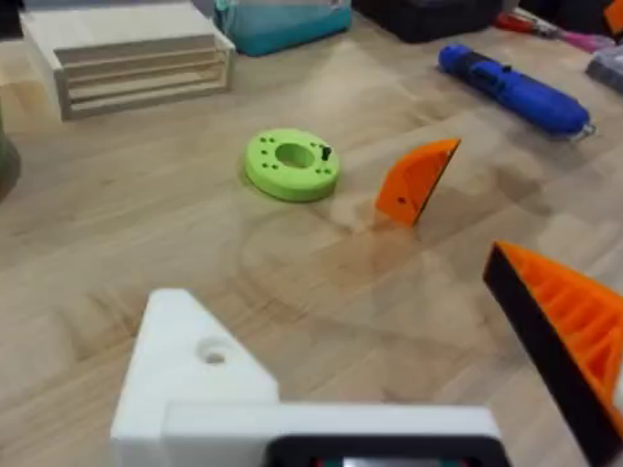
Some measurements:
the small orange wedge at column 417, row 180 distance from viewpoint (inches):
16.0
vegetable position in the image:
not in view
